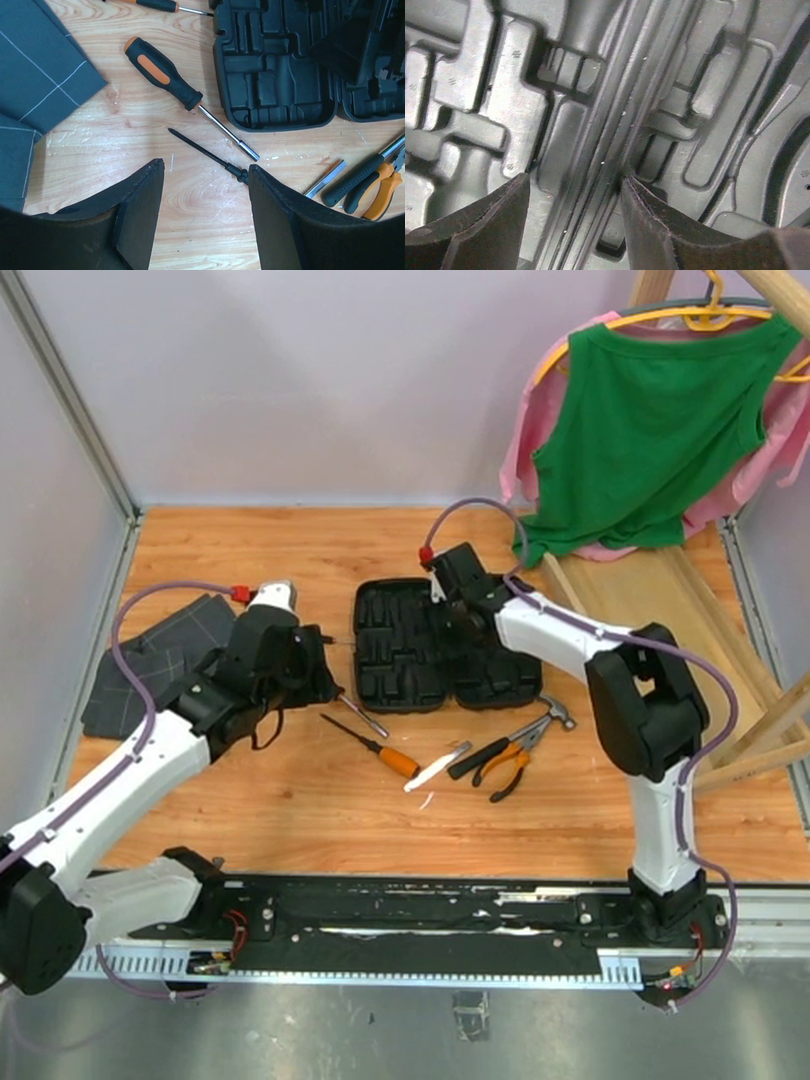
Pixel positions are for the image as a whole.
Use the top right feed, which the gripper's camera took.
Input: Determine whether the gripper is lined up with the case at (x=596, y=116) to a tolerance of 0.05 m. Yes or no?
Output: yes
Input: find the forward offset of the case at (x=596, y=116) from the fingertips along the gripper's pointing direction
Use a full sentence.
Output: Measured along the approach axis, the fingertips are short of the case at (x=596, y=116) by 0.016 m.
